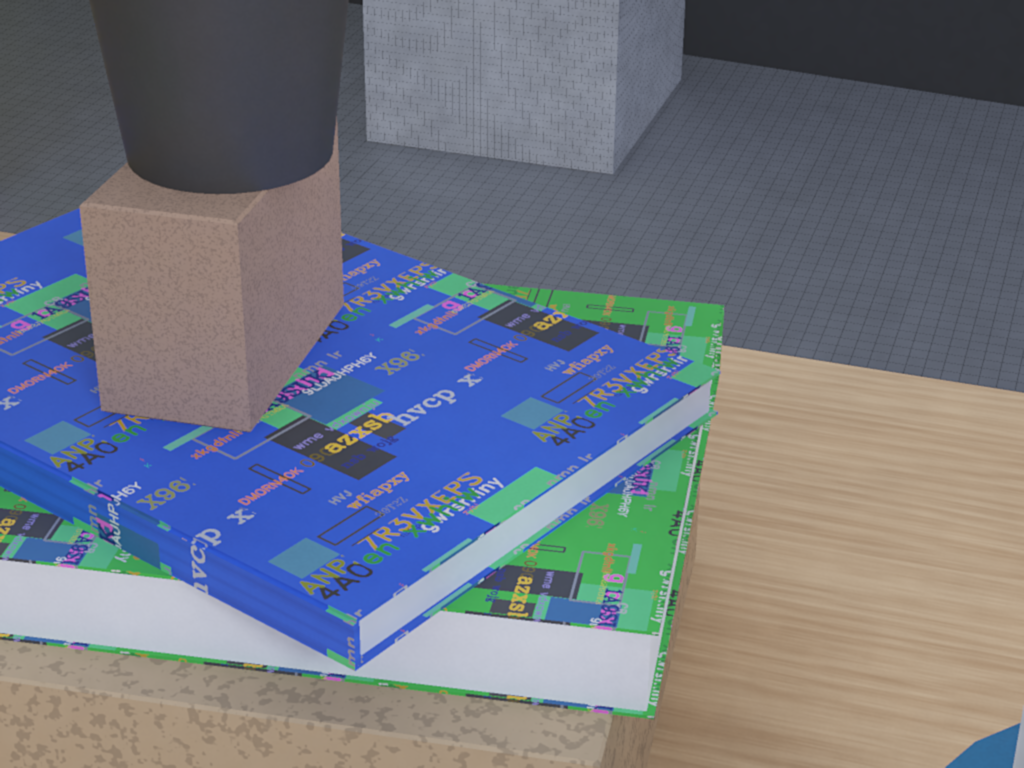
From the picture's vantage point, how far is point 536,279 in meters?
2.90

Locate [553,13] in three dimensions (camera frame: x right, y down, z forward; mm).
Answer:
(65, -581, 3126)

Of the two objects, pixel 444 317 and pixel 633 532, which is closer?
pixel 633 532

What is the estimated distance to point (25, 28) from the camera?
3.82 metres

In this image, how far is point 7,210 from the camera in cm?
309.0

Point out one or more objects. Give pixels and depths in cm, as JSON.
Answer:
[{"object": "box", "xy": [209, 293], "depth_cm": 49.1}]

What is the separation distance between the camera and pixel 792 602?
64.9 cm

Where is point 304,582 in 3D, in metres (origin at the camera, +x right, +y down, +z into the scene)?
(-0.047, 0.045, 0.452)

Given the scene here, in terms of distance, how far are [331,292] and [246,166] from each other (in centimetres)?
7.5

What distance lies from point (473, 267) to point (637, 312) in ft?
7.66

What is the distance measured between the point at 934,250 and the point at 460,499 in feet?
8.54

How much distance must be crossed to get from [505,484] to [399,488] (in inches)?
1.02

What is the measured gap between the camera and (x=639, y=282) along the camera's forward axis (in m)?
2.89

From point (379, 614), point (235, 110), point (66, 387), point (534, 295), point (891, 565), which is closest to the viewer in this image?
point (379, 614)

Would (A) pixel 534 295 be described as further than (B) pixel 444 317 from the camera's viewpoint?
Yes

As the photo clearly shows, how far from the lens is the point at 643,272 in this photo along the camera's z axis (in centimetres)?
291.9

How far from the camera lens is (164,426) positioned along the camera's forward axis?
1.679ft

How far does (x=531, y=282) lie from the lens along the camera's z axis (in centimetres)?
288.7
